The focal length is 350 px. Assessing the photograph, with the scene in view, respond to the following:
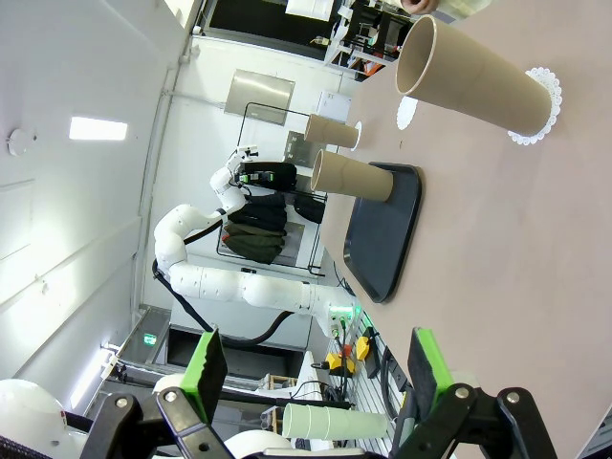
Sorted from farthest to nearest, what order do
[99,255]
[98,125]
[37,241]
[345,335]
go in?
[99,255] → [98,125] → [37,241] → [345,335]

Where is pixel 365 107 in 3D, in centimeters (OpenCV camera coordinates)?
(17.6, -41.4, 101.3)

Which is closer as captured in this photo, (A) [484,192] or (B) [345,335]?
(A) [484,192]

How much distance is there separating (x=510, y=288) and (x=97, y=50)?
2.986 meters

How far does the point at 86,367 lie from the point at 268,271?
2.648m

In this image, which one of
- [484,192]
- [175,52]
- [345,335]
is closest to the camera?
[484,192]

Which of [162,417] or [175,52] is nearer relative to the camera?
[162,417]

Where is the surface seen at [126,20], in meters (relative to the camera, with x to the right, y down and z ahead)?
(-1.578, -1.911, 2.274)

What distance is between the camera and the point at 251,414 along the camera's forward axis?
3723mm

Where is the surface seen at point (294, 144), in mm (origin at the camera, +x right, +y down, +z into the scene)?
(-188, -1219, 4286)

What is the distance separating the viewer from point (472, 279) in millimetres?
392

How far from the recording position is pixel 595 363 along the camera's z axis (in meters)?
0.196

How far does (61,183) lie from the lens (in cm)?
216.9

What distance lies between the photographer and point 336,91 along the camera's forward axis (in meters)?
4.186

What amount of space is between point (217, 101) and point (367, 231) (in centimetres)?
389.8

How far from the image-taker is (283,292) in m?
1.119

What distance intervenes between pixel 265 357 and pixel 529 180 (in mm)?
5452

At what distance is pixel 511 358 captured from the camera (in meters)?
0.297

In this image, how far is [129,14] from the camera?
2288 millimetres

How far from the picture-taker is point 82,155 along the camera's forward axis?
93.83 inches

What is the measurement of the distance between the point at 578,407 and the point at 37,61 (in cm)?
260.9

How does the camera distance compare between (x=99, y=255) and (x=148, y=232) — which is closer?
(x=99, y=255)

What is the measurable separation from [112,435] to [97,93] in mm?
3072
